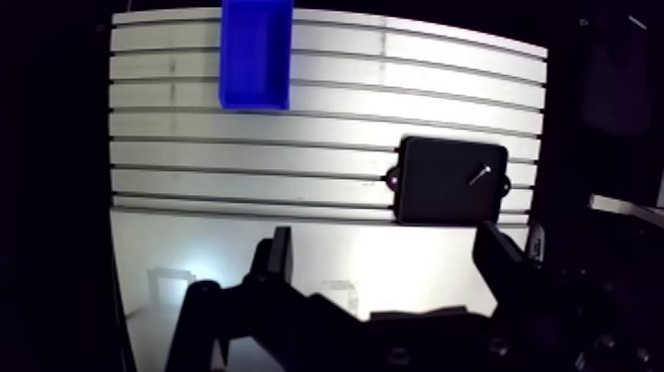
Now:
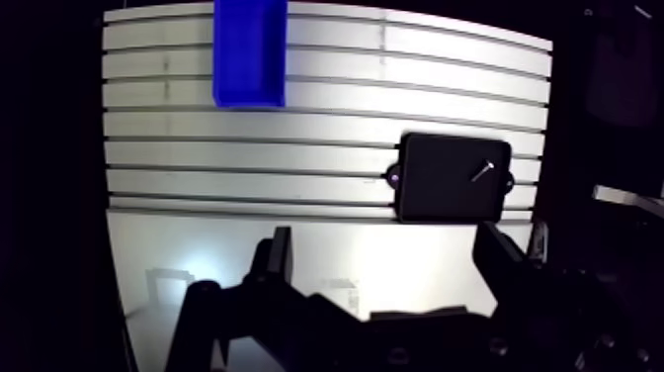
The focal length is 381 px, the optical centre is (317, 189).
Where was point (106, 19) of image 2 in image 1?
[114, 21]
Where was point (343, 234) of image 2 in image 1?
[342, 236]
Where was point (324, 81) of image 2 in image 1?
[326, 85]
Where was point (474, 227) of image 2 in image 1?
[474, 228]
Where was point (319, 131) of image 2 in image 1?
[321, 133]
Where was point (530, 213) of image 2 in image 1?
[526, 216]
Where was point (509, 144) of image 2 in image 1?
[505, 149]
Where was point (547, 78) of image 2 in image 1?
[542, 84]
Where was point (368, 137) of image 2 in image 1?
[368, 140]
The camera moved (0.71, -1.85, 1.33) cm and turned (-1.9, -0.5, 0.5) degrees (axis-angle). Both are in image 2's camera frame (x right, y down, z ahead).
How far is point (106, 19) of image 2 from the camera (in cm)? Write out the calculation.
In image 1: (114, 21)
Lens distortion: too large to triangulate
Depth by eye ≈ 52.7 cm
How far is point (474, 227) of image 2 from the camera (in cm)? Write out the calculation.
In image 1: (474, 228)
Lens distortion: too large to triangulate
Depth by eye ≈ 64.3 cm
